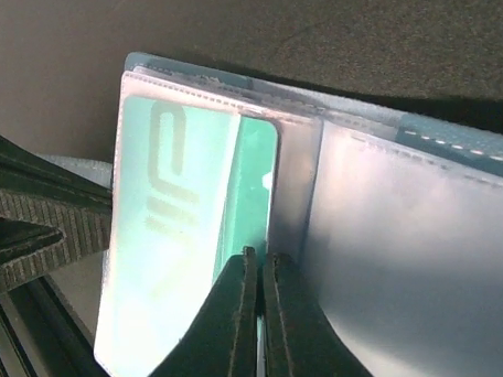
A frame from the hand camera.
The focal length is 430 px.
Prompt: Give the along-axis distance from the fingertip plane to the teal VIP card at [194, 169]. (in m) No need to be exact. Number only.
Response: 0.02

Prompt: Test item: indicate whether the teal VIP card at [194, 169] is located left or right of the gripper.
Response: left

